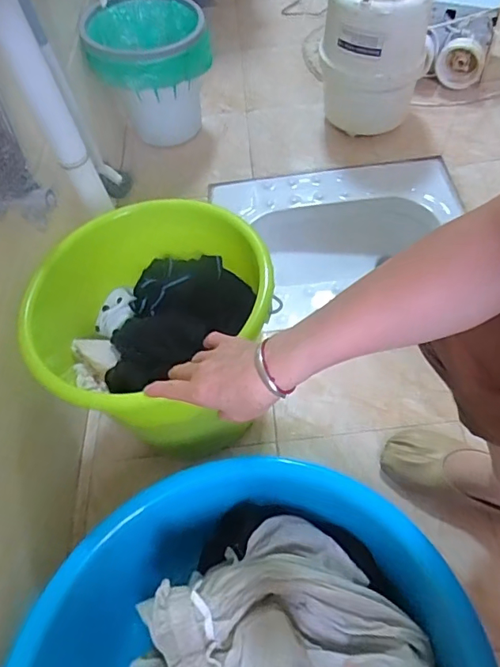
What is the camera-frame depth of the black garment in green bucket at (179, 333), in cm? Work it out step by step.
Edge pixels: (106, 386), (255, 292)
True size across the line of sight: about 25.3 cm
Size in the image = sqrt((255 - 106)^2 + (386 - 292)^2) = 176 px
Focal length: about 490 px
Depth = focal length * true size / size in the image = 490 * 25.3 / 176 = 70.4 cm
